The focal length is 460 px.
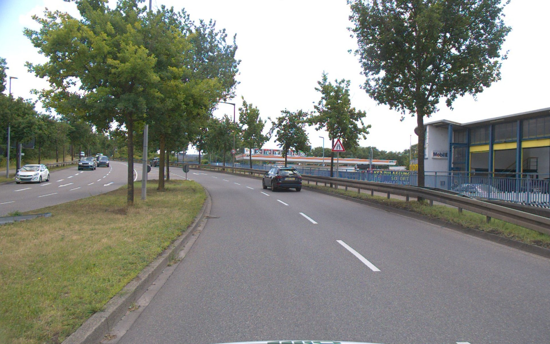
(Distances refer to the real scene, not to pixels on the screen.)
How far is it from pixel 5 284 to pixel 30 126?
44342 mm

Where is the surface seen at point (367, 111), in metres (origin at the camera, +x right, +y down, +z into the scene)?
(5.41, -3.40, 28.55)

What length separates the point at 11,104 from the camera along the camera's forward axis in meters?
35.0

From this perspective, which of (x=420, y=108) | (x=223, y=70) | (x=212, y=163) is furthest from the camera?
(x=212, y=163)

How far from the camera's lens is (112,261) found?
6.54 metres

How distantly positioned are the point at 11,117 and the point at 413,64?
31241 mm

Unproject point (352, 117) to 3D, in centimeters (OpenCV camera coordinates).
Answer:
(445, -298, 2829)

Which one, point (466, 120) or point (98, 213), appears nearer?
point (98, 213)

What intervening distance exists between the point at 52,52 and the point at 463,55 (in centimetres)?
1302

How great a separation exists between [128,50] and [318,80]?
16955 millimetres

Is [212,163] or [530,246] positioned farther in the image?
[212,163]

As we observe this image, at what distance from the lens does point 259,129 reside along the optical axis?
169 ft

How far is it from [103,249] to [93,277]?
6.66 feet

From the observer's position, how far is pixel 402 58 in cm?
1608

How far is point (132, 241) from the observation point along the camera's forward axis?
28.3ft

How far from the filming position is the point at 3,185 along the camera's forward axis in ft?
116

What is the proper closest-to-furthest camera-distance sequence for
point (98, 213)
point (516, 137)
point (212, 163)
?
point (98, 213) → point (516, 137) → point (212, 163)

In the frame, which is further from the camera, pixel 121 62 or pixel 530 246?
pixel 121 62

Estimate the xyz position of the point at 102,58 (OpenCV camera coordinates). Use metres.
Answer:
(-5.36, -3.21, 14.06)

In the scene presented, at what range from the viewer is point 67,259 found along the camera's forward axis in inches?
279

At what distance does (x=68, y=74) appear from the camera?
14619 mm

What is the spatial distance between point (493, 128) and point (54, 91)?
104 ft

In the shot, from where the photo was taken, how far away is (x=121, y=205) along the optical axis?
15.8m
